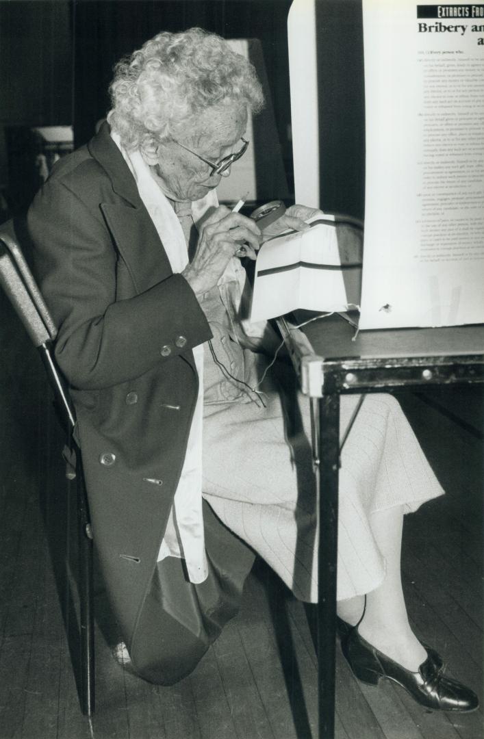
[INFO] the dark wool coat @ (120, 357) distance from viewpoint: 1.8 m
[INFO] the elderly woman @ (209, 386) depth from viewpoint: 2.1 m
[INFO] the black leather shoe @ (412, 683) distance from the eyeglasses @ (222, 162): 0.9 m
[INFO] the eyeglasses @ (222, 162) distance to camera: 2.0 m
